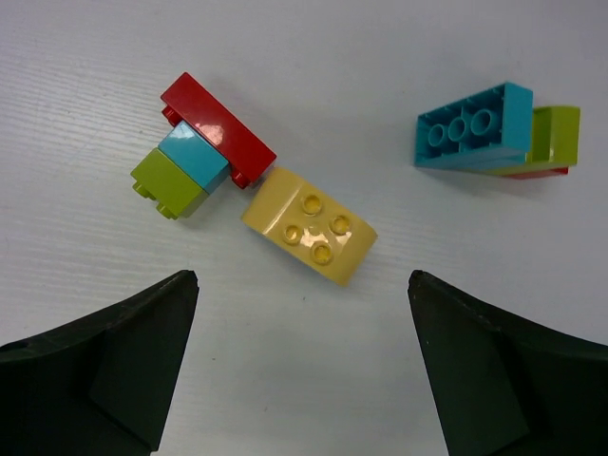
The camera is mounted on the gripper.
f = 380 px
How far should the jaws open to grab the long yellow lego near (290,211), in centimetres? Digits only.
3
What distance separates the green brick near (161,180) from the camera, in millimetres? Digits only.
184
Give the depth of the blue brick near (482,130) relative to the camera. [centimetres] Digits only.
19
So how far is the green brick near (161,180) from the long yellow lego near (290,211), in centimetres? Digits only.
7
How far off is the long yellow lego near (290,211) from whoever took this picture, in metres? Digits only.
0.17
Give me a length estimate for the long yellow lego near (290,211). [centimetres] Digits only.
6
